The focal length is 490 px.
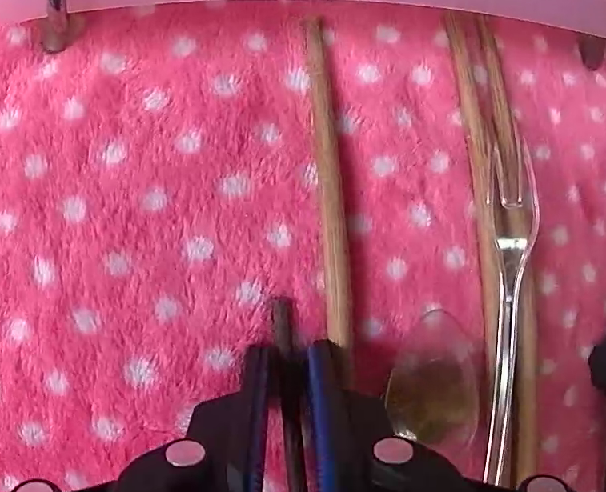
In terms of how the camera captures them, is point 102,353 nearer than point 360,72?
Yes

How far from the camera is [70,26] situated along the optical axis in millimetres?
119

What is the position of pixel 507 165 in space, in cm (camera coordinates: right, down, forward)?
(6.3, -2.4, 14.1)

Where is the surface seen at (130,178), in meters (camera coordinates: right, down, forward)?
(-0.044, -0.017, 0.119)

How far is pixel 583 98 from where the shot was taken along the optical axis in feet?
0.51

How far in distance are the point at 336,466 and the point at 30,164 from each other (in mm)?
102

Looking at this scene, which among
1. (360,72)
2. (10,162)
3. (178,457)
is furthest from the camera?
(360,72)

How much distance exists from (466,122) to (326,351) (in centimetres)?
8.0

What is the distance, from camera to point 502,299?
135mm

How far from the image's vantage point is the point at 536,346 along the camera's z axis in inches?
5.58

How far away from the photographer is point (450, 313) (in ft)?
0.44

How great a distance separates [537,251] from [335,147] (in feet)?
0.24

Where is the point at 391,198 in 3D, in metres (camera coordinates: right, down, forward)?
(0.024, -0.013, 0.134)

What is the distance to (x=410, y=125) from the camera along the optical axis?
13.7 cm

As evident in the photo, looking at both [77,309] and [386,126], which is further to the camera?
[386,126]

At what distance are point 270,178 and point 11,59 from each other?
8.3 centimetres

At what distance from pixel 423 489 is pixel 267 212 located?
0.08 m

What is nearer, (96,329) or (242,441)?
(242,441)

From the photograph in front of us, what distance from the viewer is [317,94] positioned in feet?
0.43

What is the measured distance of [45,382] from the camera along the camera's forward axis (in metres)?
0.11

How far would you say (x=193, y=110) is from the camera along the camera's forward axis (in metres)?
0.12

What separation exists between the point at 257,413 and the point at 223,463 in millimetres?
16

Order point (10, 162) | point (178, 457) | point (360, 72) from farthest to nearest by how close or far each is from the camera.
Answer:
point (360, 72) → point (10, 162) → point (178, 457)
